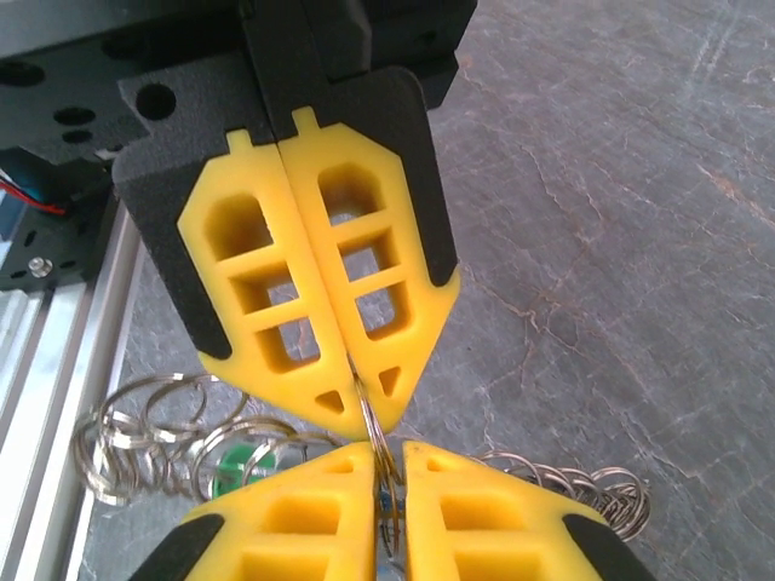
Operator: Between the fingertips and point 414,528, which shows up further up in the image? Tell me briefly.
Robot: The fingertips are further up in the image.
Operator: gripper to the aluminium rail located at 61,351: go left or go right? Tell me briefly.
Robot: Should be left.
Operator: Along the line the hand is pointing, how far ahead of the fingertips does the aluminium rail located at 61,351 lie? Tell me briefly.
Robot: Approximately 179 mm.
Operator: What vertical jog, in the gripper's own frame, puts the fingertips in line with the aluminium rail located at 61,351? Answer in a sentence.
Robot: You'd move 93 mm down.
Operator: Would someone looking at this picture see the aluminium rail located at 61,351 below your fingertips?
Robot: No.
